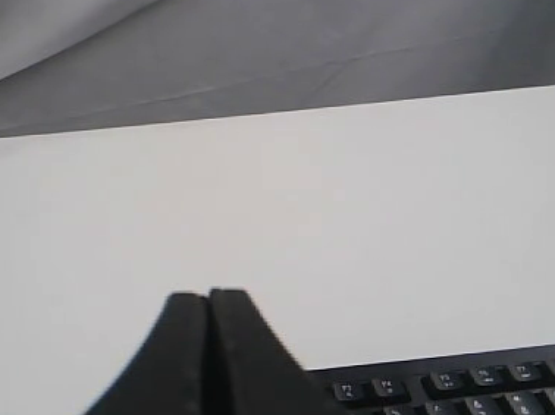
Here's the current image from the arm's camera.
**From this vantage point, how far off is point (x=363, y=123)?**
About 618 millimetres.

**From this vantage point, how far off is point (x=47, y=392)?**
About 374 millimetres.

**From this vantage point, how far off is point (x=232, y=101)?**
About 1022 millimetres.

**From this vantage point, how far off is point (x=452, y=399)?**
About 349 millimetres.

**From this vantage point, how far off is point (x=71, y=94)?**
About 947 millimetres.

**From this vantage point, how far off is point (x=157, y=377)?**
About 85 millimetres.

